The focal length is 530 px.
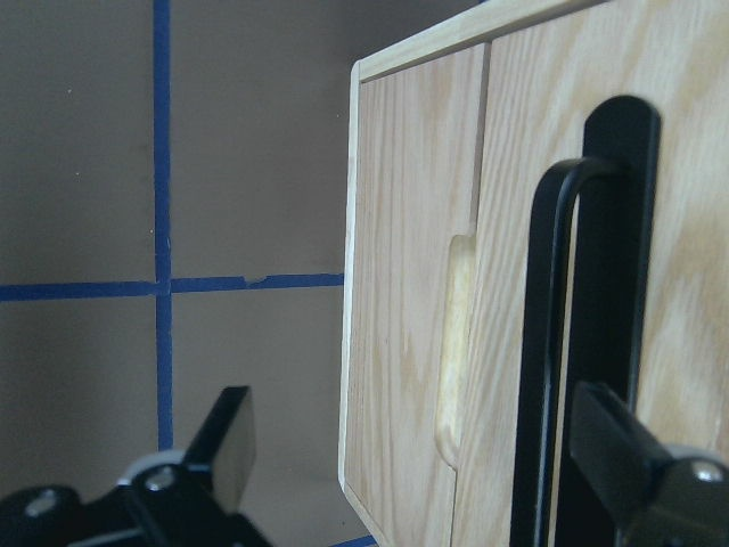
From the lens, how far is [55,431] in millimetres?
348

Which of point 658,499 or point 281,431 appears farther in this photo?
point 281,431

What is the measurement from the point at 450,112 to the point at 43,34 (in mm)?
239

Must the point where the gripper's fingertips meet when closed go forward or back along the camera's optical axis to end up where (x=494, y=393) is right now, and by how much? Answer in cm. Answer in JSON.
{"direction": "forward", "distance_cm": 8.9}

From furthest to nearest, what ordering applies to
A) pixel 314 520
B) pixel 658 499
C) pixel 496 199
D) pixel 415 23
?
pixel 314 520 → pixel 415 23 → pixel 496 199 → pixel 658 499

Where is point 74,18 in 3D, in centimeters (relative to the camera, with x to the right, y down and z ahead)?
(-17.6, -14.9, 31.2)

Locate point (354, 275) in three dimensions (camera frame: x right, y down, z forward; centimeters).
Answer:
(-1.4, 0.3, 39.4)

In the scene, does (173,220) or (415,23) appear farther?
(415,23)

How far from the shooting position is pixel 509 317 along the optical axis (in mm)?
237

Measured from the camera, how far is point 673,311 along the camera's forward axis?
16.9 cm

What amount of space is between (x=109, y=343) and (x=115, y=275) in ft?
0.151

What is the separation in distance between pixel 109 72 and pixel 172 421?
9.25 inches

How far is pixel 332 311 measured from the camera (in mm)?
414

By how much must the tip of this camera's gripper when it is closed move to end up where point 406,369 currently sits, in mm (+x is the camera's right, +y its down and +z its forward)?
(8, 21, 168)

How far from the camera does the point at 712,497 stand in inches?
3.71

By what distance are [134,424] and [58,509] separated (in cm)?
30.5

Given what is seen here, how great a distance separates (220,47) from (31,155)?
133 mm

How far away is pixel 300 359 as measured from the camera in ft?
1.347

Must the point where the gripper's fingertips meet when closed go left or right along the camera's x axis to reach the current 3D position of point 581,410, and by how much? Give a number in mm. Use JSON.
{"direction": "right", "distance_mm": 42}

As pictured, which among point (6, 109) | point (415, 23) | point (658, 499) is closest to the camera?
point (658, 499)

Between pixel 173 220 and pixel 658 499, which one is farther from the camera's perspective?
pixel 173 220

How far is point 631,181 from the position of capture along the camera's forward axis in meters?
0.177

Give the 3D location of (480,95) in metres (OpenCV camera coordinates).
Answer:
(0.050, -0.083, 0.250)

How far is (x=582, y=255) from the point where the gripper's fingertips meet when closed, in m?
0.082

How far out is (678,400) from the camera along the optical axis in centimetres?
16.9

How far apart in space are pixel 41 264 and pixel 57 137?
7.8 centimetres

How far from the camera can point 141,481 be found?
9.8 centimetres
